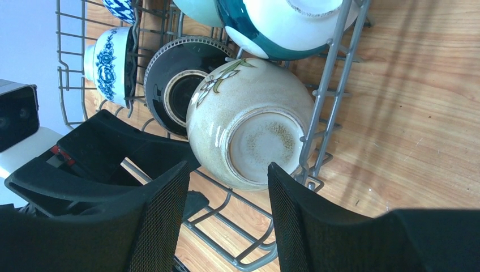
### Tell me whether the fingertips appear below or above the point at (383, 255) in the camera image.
Above.

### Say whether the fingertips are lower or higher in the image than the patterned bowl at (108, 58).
Lower.

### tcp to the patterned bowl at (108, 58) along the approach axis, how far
0.185 meters.

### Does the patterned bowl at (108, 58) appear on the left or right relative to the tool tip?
Left.

